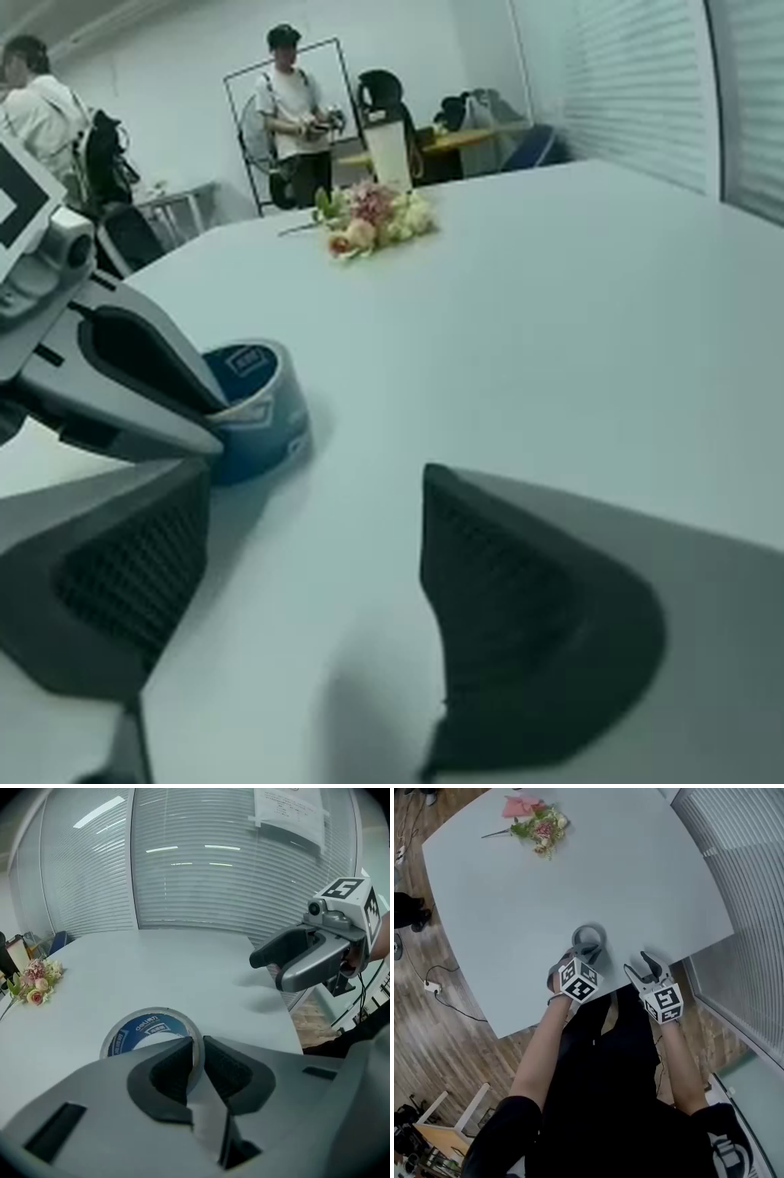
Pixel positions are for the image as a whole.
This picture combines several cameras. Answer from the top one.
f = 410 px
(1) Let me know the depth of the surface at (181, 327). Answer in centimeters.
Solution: About 42.7 centimeters.
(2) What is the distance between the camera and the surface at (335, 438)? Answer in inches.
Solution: About 9.6 inches.
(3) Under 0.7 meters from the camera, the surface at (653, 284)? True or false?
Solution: True.
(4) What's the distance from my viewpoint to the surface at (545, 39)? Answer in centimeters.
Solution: About 86.0 centimeters.
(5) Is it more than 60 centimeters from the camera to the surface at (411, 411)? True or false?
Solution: False.
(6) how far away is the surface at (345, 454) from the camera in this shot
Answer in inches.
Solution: About 9.1 inches.
